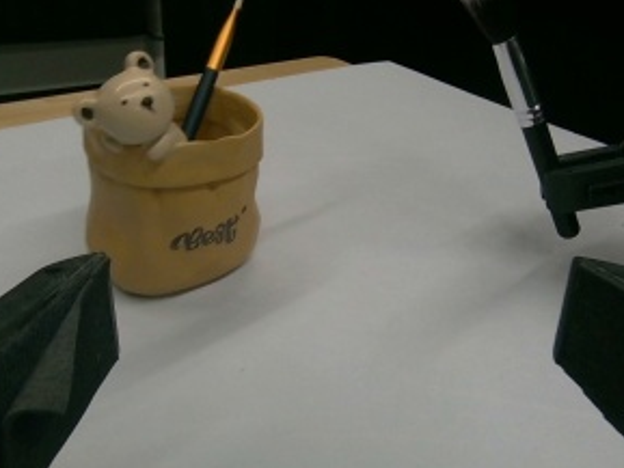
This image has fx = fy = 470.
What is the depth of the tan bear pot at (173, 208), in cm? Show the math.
Real span ≈ 7.1 cm
Opposite edges: (92, 193), (254, 189)
Span in the image = √((254 - 92)² + (193 - 189)²) = 162 px
Distance from the camera = focal length × real span / span in the image = 470 × 7.1 / 162 = 20.6 cm
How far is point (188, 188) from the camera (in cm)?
19.2
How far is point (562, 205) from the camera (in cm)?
24.8
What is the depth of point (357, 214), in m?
0.302
